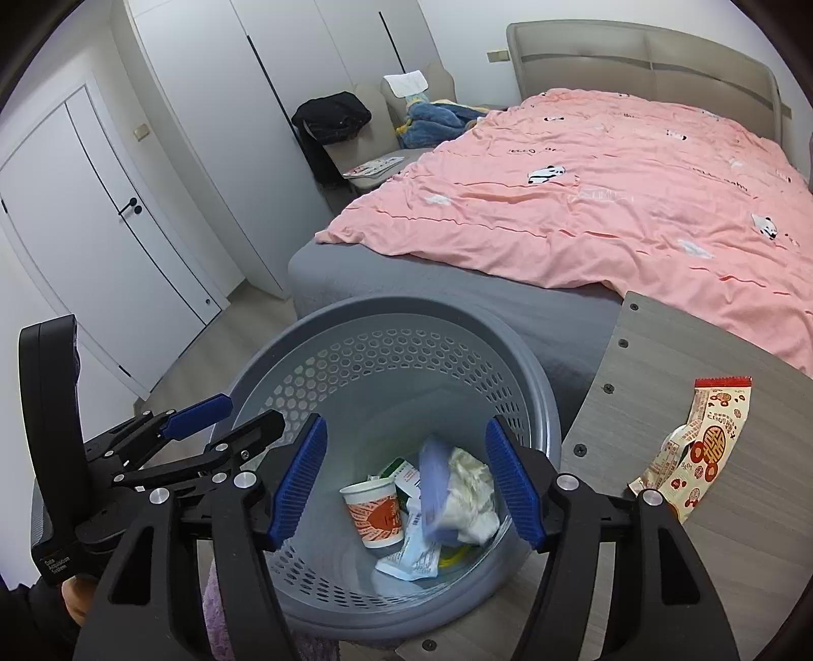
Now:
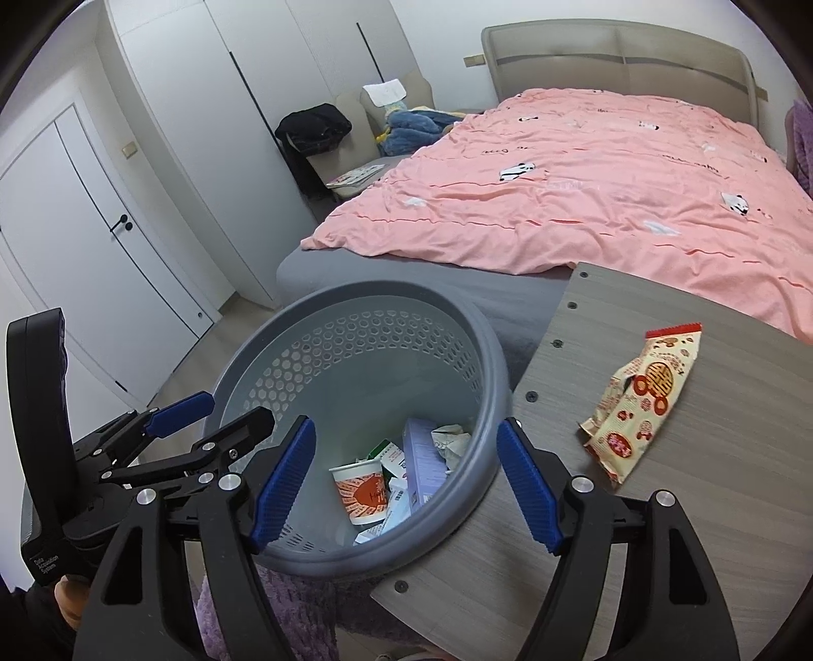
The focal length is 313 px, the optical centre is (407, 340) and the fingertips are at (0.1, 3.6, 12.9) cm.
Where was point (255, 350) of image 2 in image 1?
[273, 359]
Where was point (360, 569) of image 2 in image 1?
[385, 634]
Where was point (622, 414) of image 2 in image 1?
[676, 482]
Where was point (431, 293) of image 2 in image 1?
[465, 316]
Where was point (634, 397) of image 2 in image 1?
[689, 465]
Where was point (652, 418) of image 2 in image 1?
[701, 485]
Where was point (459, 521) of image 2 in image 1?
[496, 584]
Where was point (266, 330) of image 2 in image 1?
[283, 340]
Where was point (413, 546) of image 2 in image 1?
[447, 613]
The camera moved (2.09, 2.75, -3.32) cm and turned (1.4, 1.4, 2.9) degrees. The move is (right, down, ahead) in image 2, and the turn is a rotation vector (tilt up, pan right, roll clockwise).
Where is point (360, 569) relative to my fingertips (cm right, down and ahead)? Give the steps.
In image 1: (385, 634)
Lens distortion: too large to triangulate
Depth ≈ 12.9 cm
Right of the camera ≈ -2.4 cm
Down from the camera ≈ 11.9 cm
Offset = (right, down, depth) - fingertips = (-2.4, 11.9, 12.9) - (0.1, 3.6, 12.9) = (-2.5, 8.3, 0.0) cm
Between the fingers? no
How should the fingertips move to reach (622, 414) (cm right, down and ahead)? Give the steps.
In image 1: (676, 482)
Lens distortion: too large to triangulate
Depth ≈ 13.5 cm
Right of the camera ≈ 11.5 cm
Down from the camera ≈ 3.9 cm
Offset = (right, down, depth) - fingertips = (11.5, 3.9, 13.5) - (0.1, 3.6, 12.9) = (11.4, 0.3, 0.6) cm
Between the fingers? no
